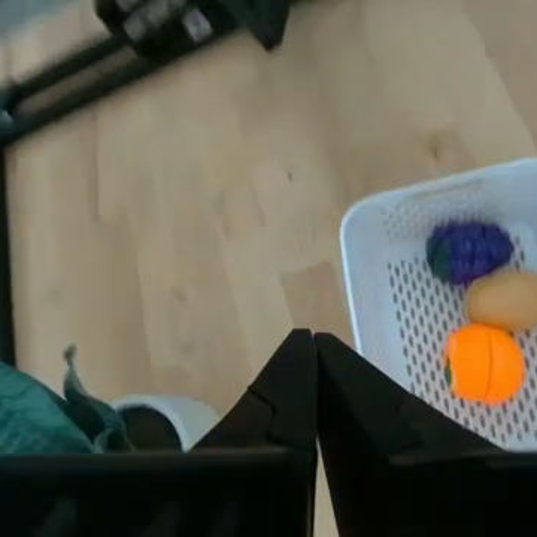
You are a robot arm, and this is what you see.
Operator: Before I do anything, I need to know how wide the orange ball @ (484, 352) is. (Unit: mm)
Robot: About 50 millimetres
